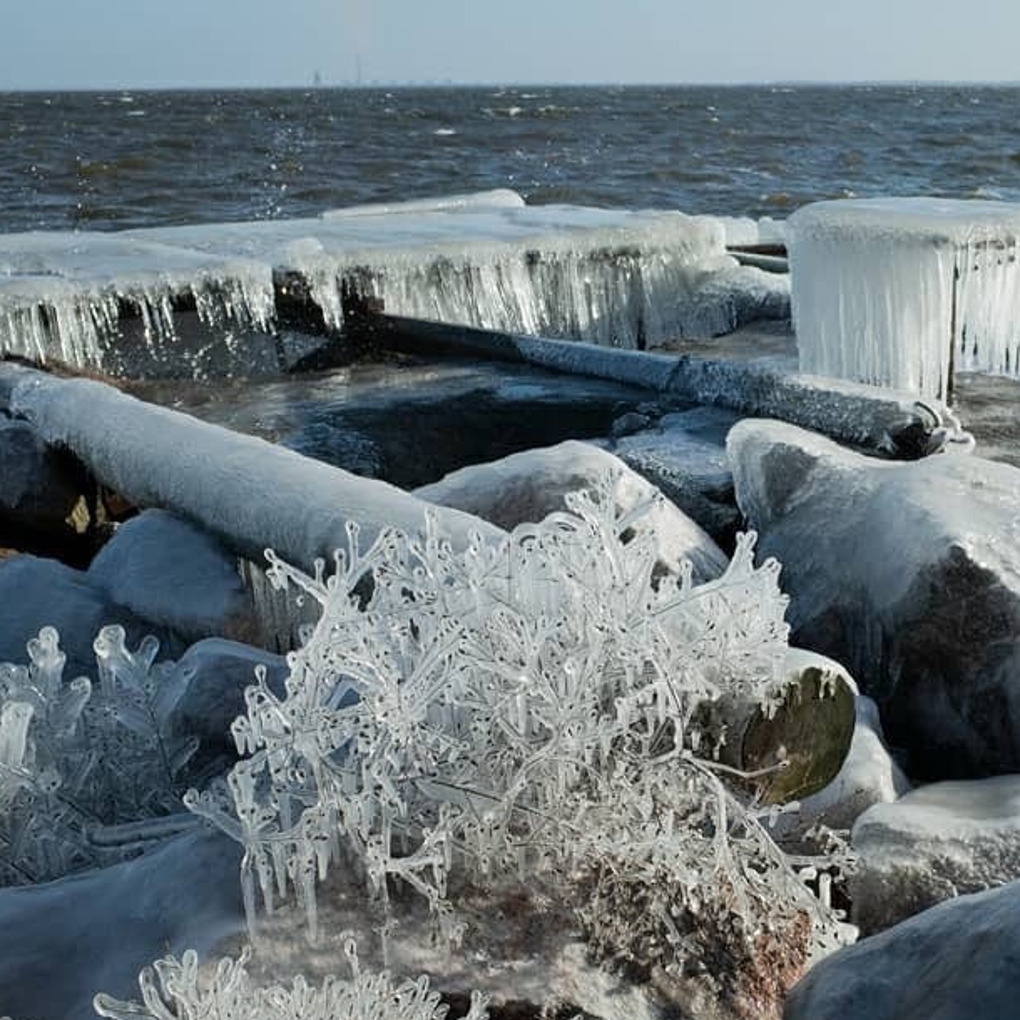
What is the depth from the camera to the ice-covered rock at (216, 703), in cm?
343.4
